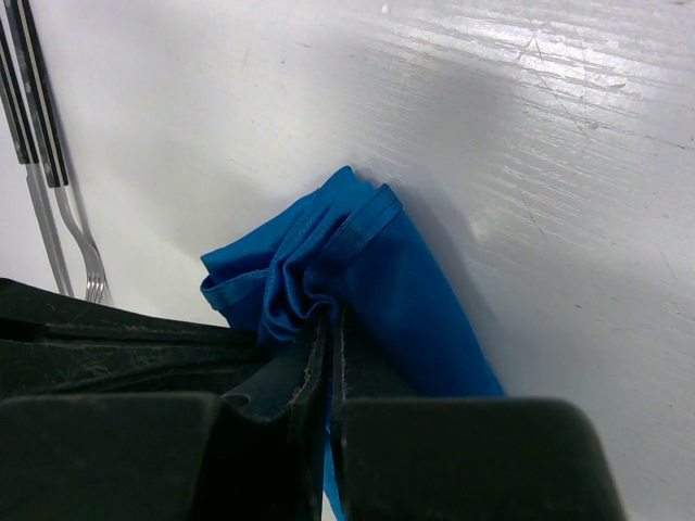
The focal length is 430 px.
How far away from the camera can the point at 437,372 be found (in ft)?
0.399

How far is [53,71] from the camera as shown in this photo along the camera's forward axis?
0.813ft

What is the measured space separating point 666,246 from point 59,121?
30.9 cm

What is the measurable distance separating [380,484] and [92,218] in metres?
0.292

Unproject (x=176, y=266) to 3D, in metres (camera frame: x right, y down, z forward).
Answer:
(-0.090, 0.001, 0.223)

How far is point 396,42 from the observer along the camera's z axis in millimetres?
123

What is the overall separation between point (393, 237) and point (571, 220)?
46 millimetres

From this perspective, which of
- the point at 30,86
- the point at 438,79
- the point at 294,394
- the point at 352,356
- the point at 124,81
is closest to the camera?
the point at 294,394

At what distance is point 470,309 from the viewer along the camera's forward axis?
13.1 centimetres

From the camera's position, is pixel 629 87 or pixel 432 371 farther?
pixel 432 371

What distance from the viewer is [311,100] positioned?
146mm

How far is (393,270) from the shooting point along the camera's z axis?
0.397 feet

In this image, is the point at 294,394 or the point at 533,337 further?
the point at 533,337

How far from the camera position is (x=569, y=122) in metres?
0.103

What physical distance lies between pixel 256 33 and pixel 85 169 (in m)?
0.165

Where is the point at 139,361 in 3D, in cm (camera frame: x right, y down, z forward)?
(-5.4, 2.5, 10.9)

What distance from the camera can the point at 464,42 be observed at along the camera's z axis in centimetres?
11.2

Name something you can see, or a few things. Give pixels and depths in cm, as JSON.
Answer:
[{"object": "fork", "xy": [93, 277], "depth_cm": 28.6}]
